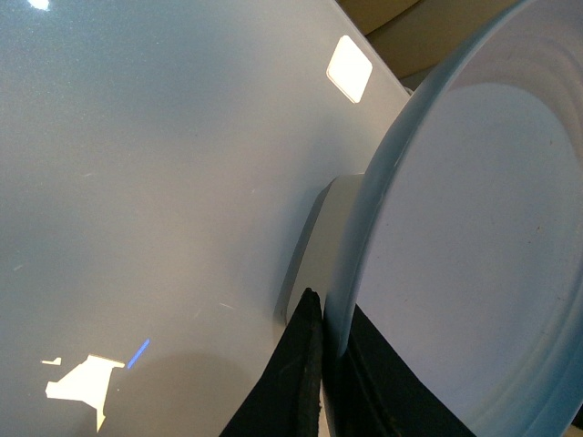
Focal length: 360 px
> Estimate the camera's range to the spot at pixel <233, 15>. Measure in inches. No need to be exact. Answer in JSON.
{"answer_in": 18}
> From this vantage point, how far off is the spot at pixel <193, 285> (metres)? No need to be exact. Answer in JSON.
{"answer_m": 0.42}
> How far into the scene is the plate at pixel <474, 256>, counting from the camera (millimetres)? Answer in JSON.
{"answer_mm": 149}
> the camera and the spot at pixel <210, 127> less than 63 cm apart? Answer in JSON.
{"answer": true}
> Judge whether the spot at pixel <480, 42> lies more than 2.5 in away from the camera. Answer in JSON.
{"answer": true}
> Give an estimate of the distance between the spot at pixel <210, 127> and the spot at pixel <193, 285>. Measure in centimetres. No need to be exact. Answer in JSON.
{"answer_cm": 19}
